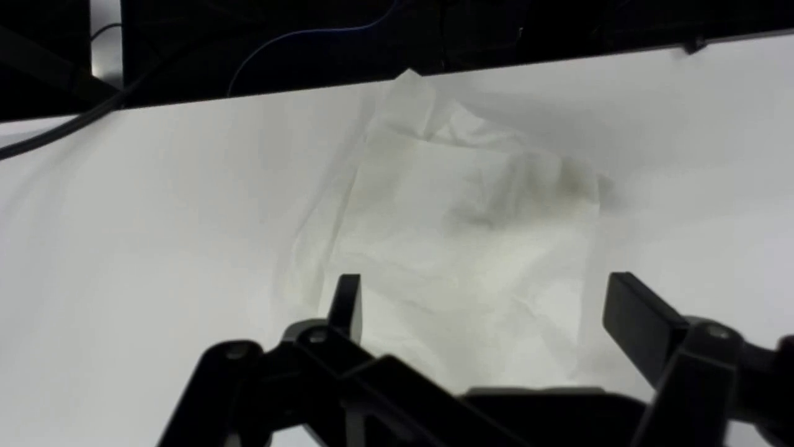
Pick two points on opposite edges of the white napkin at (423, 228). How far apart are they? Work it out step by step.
Actual size ≈ 13.0 cm
Edge pixels: (334, 180), (579, 313)
Size in the image = sqrt((579 - 334)^2 + (313 - 180)^2) = 279 px
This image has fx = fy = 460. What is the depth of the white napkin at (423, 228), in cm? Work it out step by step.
Depth = focal length * actual size / size in the image = 460 * 13.0 / 279 = 21.4 cm
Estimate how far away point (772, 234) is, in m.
0.197
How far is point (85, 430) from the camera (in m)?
0.233
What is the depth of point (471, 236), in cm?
21.3
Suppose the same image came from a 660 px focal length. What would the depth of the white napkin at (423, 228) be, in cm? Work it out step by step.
Depth = focal length * actual size / size in the image = 660 * 13.0 / 279 = 30.8 cm
